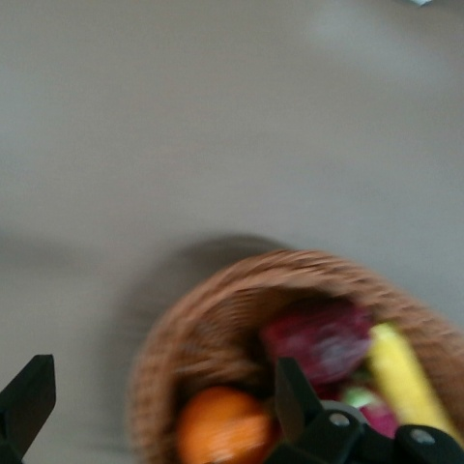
Sideways move to line up with the wicker basket located at column 201, row 345, please. (in centimeters) Number only. Positive means left.

-2.1

How much farther forward along the approach axis is the wicker basket located at column 201, row 345 than the fingertips, in centimeters? Number only.

14.9

